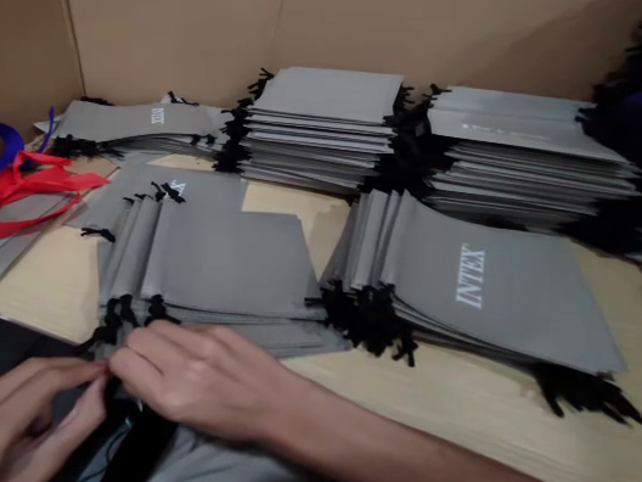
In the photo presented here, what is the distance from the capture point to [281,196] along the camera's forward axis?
0.531 metres

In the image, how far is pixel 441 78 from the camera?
632mm

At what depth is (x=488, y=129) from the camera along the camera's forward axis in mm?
513

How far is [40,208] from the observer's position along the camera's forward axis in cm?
40.2

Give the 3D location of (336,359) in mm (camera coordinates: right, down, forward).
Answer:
(6, 126, 384)

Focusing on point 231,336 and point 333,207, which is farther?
point 333,207

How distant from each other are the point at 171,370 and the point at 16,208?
331 millimetres

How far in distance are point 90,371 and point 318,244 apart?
0.953ft

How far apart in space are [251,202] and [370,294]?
21.7cm

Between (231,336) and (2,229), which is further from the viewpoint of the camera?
(2,229)

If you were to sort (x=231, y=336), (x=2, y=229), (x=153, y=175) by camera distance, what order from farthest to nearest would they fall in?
(x=153, y=175), (x=2, y=229), (x=231, y=336)

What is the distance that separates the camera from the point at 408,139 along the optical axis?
1.489ft

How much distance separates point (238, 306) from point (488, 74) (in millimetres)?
602

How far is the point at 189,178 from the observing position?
0.513 m

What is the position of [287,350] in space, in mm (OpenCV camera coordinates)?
(-34, 118, 373)

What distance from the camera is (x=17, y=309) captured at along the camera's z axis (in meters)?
0.325

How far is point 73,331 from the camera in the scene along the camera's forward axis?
0.328 meters

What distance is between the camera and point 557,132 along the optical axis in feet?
1.757

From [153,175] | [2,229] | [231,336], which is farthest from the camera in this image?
[153,175]

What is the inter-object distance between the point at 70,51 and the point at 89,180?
0.333 metres

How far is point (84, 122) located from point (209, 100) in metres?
0.255

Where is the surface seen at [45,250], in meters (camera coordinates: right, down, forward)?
(-0.290, 0.022, 0.368)
